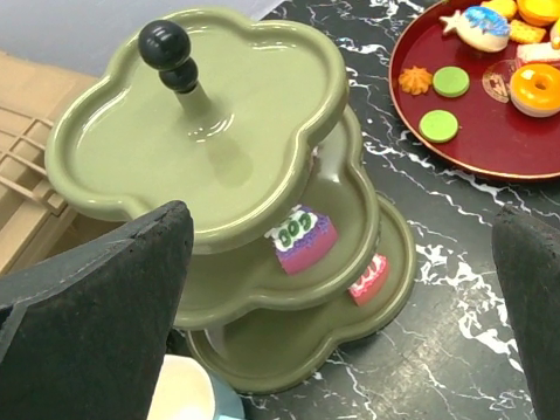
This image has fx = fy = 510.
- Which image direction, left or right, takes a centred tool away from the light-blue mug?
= right
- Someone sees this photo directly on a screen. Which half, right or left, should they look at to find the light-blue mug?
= left
